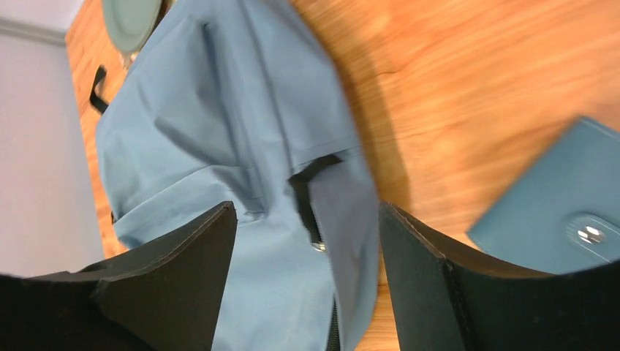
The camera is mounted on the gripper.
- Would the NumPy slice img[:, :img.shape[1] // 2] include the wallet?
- no
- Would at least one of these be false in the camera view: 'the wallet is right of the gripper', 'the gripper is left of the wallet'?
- no
